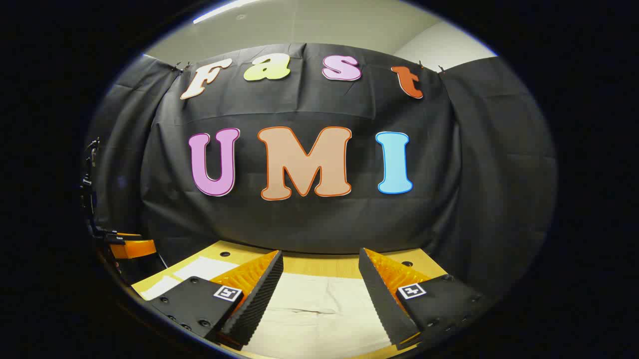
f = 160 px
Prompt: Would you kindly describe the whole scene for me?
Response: A fisheye view shows two gripper fingers with black ridged pads reaching over a wooden table, where a pale cloth lies. Behind it, dark fabric hangs as a backdrop, with colourful letters spelling "Fast UMI". A pale wall and ceiling can be seen above the fabric.

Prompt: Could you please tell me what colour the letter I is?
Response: Light blue

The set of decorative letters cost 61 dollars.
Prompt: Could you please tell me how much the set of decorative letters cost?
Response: 61 dollars

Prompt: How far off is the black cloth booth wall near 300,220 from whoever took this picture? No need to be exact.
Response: About 23 in

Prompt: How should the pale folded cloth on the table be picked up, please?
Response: Pinch a fold gently and lift slowly

